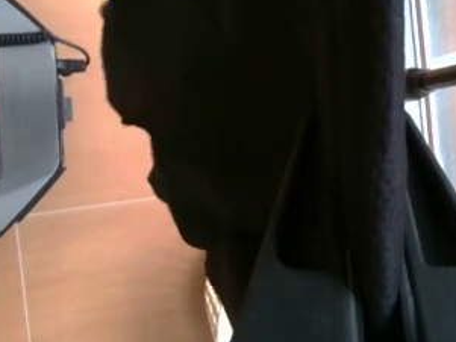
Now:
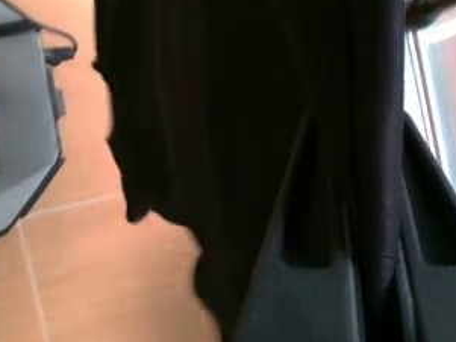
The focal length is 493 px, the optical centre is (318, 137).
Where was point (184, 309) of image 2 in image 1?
[168, 320]
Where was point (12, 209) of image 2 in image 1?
[10, 212]
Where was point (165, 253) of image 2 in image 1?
[155, 265]
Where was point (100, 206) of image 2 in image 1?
[96, 214]
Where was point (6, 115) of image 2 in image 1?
[15, 120]
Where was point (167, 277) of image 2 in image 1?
[160, 286]
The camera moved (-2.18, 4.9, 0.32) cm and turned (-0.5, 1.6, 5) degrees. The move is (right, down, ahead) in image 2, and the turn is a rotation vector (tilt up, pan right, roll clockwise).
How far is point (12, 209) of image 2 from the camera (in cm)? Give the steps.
Same point in image 1: (10, 212)
Lens distortion: small
With the camera's turn undone = (10, 212) rotated by (0.5, -1.6, -5) degrees = (-1, 236)
Disparity in y = 236 - 209 = 27 px
Pixels from centre = 236 - 137 = 99 px
Depth = (focal length * move down - pixels from centre * move ahead) / disparity = (493 * 4.9 - 99 * 0.32) / 27 = (2415.7 - 31.68) / 27 = 2384.02 / 27 = 88.3 cm
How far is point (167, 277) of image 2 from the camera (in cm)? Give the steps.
Same point in image 1: (160, 286)
Lens distortion: small
With the camera's turn undone = (160, 286) rotated by (0.5, -1.6, -5) degrees = (159, 297)
Disparity in y = 297 - 277 = 20 px
Pixels from centre = 297 - 137 = 160 px
Depth = (focal length * move down - pixels from centre * move ahead) / disparity = (493 * 4.9 - 160 * 0.32) / 20 = (2415.7 - 51.2) / 20 = 2364.5 / 20 = 118.2 cm
